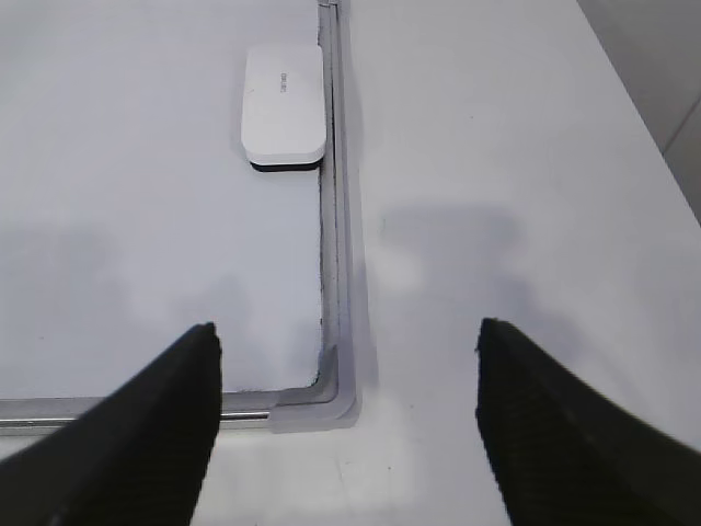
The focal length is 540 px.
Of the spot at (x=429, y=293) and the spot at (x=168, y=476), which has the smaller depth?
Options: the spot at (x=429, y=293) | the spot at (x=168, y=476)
the spot at (x=168, y=476)
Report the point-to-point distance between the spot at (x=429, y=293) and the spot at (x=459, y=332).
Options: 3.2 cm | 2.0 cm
3.2 cm
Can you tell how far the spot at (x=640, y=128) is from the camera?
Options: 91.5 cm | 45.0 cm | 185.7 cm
45.0 cm
